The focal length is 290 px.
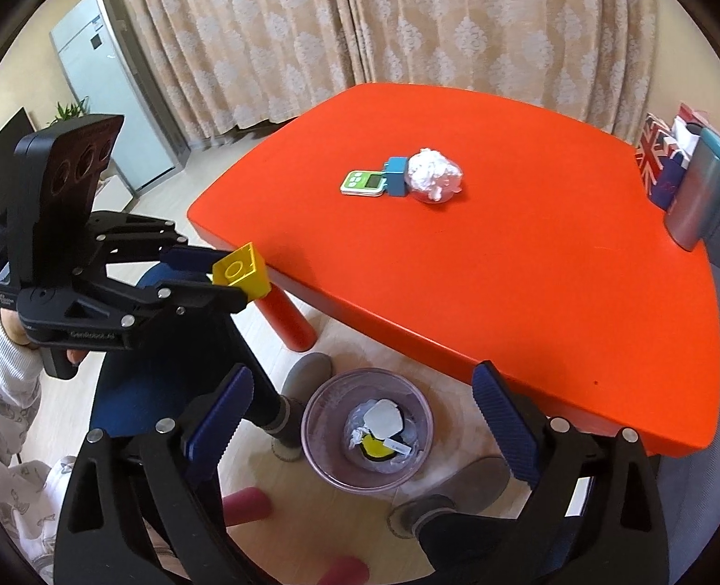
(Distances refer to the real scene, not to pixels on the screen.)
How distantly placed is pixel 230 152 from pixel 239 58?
2.307ft

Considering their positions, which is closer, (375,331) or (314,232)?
(375,331)

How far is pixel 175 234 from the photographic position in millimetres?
170

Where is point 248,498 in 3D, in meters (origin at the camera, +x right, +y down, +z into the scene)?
(-0.250, 0.464, 0.483)

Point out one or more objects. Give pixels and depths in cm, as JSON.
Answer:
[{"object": "bin", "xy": [368, 441], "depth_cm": 53.3}]

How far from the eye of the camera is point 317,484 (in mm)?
534

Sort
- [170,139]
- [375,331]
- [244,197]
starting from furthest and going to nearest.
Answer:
[170,139] → [244,197] → [375,331]

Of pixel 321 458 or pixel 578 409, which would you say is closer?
pixel 578 409

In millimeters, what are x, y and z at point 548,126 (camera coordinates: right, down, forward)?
(321, -282, 344)

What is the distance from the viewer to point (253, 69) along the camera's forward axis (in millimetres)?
1097

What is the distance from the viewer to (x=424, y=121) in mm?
381

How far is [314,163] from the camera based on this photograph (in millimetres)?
358

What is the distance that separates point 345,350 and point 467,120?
581mm

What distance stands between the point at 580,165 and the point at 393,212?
29.2 cm

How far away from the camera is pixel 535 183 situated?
0.269 meters

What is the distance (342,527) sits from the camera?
469 mm

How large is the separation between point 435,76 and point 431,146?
100.1 cm

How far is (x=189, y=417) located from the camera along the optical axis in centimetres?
7.3
